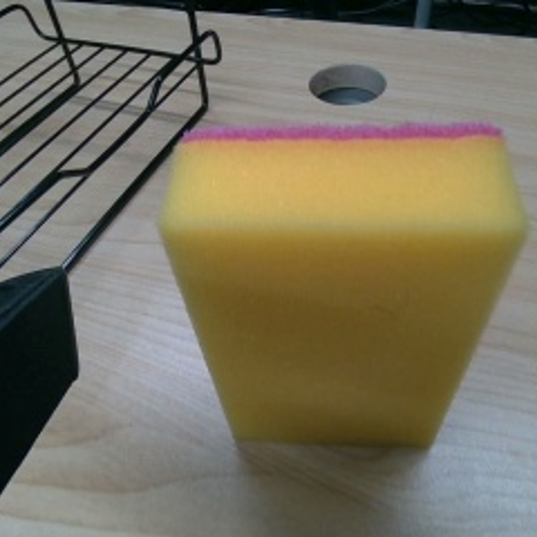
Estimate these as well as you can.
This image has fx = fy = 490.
(1) how wide the sponge is, in millimeters?
Solution: 67mm
(2) depth of the sponge
(in millimeters)
Solution: 99mm
